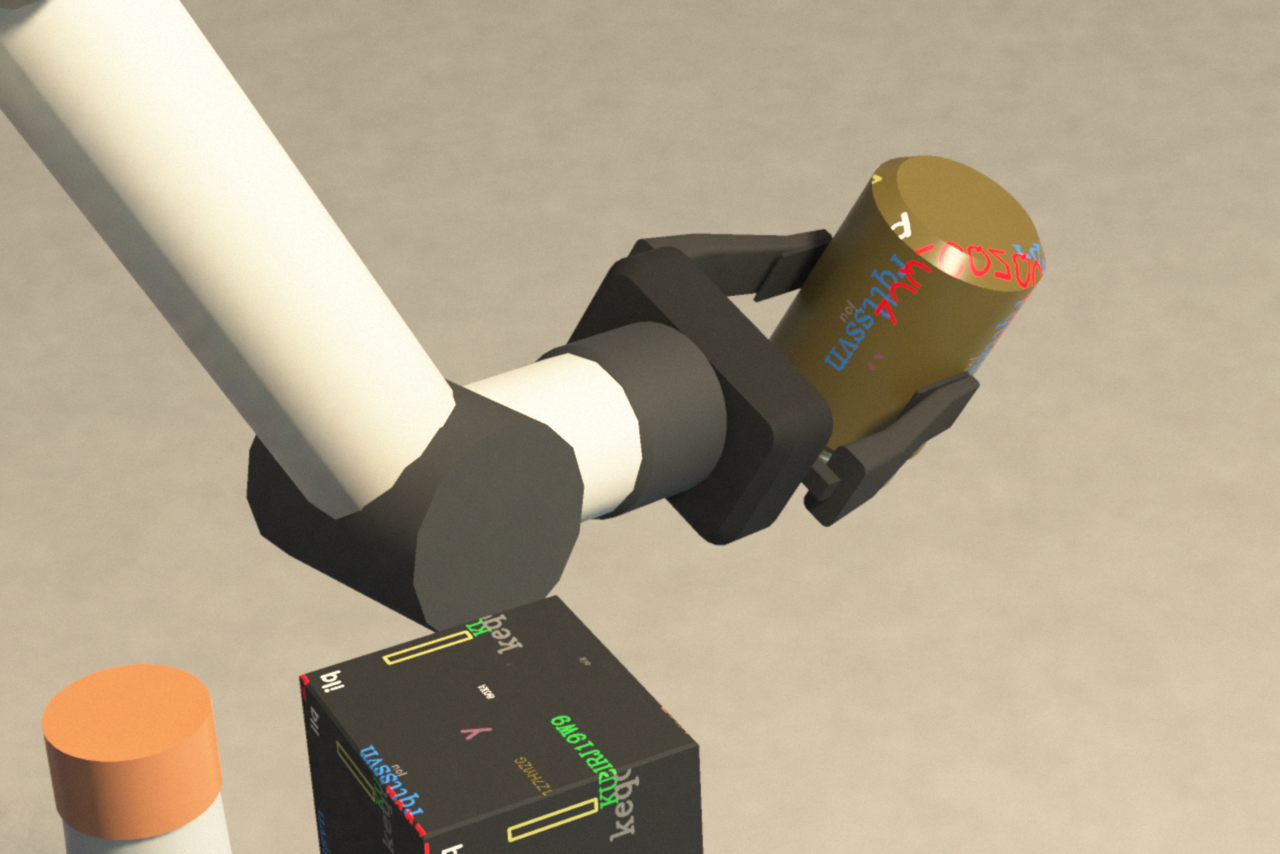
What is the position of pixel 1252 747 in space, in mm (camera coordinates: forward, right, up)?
(2030, 428, -224)

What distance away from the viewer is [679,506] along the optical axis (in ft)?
2.970

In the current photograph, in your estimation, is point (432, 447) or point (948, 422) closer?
point (432, 447)

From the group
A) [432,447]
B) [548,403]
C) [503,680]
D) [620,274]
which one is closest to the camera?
[503,680]

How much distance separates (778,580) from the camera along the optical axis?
2244mm

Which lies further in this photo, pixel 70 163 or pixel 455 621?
pixel 455 621

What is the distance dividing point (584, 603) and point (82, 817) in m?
1.718

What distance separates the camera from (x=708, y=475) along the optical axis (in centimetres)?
89.5

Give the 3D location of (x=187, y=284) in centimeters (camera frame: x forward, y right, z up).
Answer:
(72.3, -11.3, 3.5)

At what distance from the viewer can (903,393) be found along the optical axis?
3.171 feet

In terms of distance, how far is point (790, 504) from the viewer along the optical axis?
7.684ft

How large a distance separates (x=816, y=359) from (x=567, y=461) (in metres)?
0.185

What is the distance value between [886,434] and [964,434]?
1523 millimetres

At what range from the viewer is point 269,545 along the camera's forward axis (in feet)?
7.614

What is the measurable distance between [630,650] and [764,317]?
54.6 cm

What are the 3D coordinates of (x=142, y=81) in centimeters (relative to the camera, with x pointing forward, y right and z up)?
(68.2, -11.7, 8.1)

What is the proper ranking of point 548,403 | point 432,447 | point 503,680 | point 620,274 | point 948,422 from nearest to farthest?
point 503,680
point 432,447
point 548,403
point 620,274
point 948,422

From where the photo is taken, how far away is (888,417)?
38.32 inches

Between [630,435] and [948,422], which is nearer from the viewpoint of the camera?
[630,435]

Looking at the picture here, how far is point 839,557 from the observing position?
89.34 inches

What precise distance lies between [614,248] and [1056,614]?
0.741m

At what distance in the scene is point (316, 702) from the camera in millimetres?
684

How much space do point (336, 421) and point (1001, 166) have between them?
219.2 centimetres
